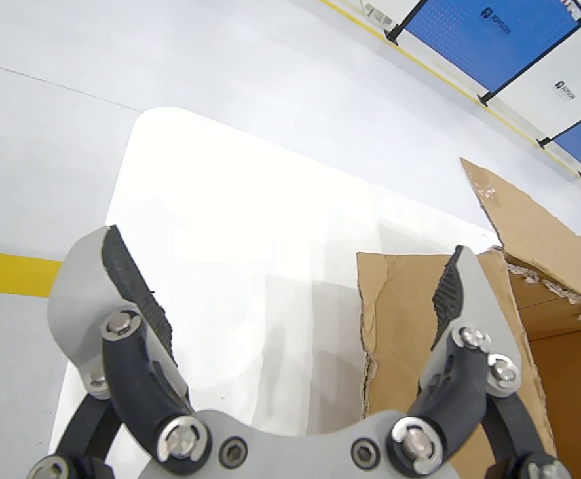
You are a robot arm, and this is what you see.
What's the z-distance of the surface at <6, 307> from the camera, in cm?
72.1 centimetres
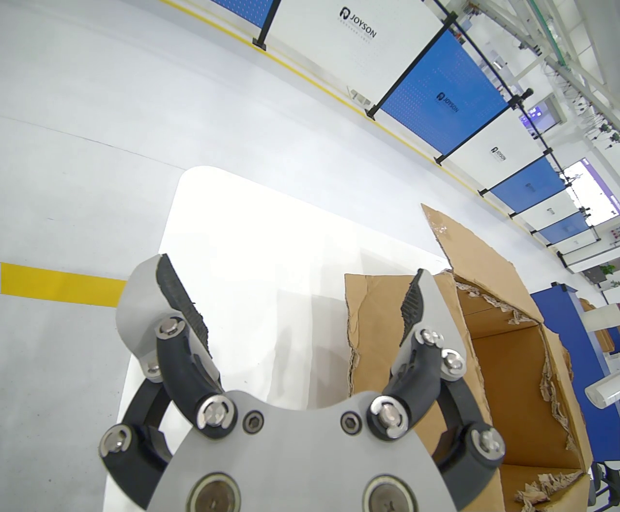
What's the z-distance of the surface at <502, 32> from the camera, in cm?
202.0 centimetres
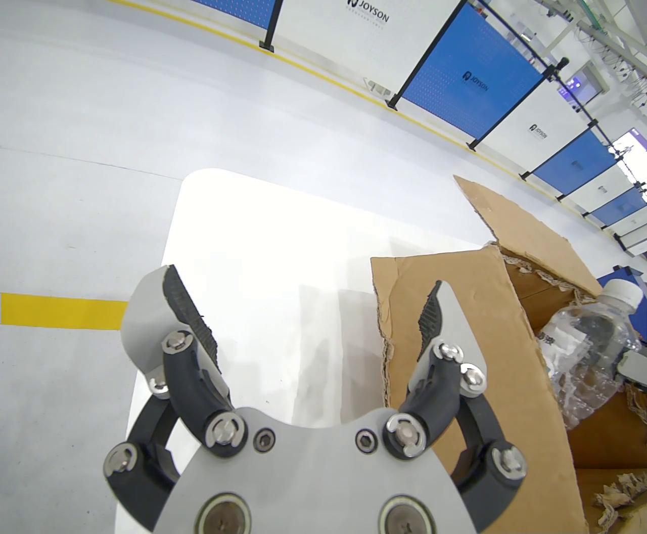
What's the z-distance of the surface at <544, 176> from the camera, in cm?
338.8 centimetres
